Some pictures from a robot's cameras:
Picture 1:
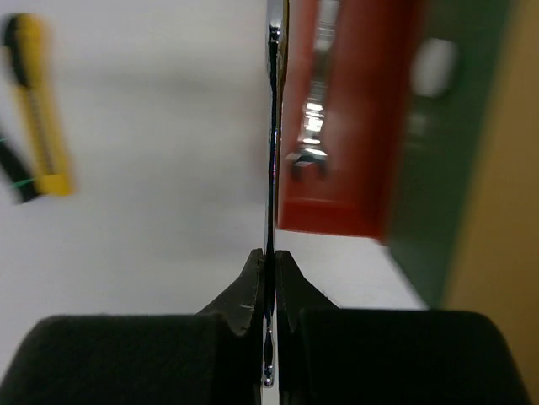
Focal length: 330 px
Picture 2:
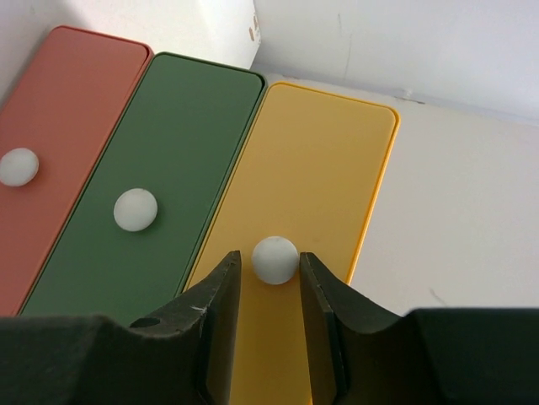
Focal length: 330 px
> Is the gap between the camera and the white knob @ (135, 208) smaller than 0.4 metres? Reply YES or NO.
YES
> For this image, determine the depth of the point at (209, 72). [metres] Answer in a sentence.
I'd say 0.18 metres.
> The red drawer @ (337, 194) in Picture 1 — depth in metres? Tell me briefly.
About 0.26 metres from the camera.
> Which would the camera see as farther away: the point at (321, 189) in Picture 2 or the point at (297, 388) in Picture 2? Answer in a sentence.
It's the point at (321, 189) in Picture 2.
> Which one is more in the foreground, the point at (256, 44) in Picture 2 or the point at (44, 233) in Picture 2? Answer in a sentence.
The point at (44, 233) in Picture 2 is nearer.
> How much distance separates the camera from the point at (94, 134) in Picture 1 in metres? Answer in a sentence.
The point at (94, 134) in Picture 1 sits about 0.25 metres away.
